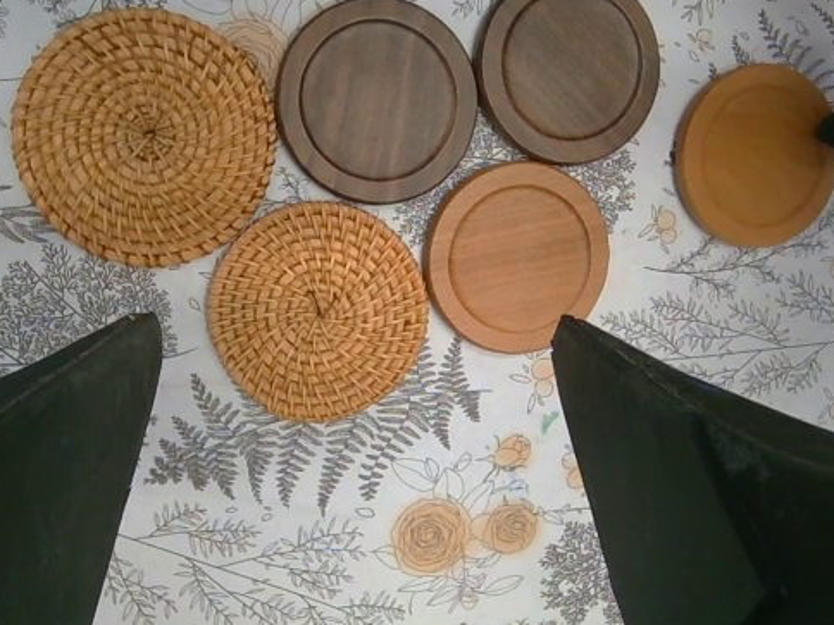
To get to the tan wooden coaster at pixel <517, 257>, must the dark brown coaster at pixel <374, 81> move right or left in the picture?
right
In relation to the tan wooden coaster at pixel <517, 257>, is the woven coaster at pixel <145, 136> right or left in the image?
left
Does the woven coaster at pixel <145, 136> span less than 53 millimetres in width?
no
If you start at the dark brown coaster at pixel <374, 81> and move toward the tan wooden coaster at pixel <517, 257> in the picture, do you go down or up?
down
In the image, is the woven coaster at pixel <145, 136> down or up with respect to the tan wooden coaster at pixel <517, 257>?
up
